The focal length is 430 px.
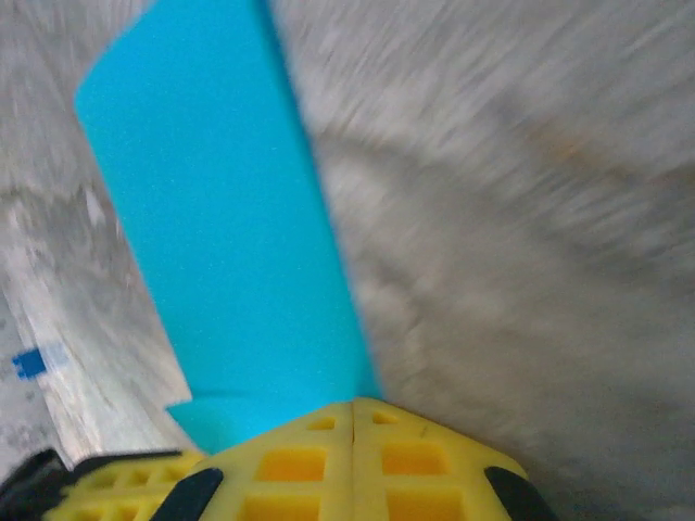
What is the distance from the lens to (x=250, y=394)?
12.7 cm

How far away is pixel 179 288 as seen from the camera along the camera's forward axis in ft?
0.459

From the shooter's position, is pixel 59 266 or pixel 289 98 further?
pixel 59 266

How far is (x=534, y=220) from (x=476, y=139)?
14mm

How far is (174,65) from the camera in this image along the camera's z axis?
0.105m

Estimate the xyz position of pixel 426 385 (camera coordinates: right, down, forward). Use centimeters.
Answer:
(1.4, 2.3, 7.9)

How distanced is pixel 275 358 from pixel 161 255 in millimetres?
60

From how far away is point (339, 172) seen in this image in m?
0.079

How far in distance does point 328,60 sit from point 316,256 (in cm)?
3.8

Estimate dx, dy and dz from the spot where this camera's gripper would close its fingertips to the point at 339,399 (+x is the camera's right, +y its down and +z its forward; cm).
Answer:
(-0.3, -0.3, 0.5)

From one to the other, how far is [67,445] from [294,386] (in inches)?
24.65

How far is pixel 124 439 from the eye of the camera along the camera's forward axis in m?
0.292

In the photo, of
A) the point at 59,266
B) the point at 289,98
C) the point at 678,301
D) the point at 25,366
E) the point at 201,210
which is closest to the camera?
the point at 678,301

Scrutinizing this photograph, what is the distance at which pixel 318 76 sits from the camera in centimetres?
7.5

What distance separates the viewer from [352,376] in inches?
3.65

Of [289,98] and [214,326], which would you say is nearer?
[289,98]

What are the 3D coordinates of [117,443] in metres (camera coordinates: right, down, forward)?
(-0.172, 0.136, 0.313)

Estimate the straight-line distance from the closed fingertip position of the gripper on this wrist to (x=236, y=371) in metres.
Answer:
0.051

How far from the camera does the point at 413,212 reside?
2.75 inches

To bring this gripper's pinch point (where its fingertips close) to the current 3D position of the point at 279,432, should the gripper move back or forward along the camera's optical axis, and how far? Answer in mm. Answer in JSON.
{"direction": "back", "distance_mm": 17}

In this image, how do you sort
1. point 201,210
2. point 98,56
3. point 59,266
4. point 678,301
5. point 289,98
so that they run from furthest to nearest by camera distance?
1. point 59,266
2. point 98,56
3. point 201,210
4. point 289,98
5. point 678,301

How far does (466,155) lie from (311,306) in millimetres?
50

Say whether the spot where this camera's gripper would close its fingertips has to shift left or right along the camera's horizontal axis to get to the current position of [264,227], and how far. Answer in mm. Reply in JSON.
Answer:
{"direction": "left", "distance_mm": 21}

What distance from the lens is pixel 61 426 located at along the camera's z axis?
1.842 ft

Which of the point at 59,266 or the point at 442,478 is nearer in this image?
the point at 442,478

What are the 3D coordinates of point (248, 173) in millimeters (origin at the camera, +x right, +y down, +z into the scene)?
(-23, -20, 97)

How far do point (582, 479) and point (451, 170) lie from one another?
50 mm
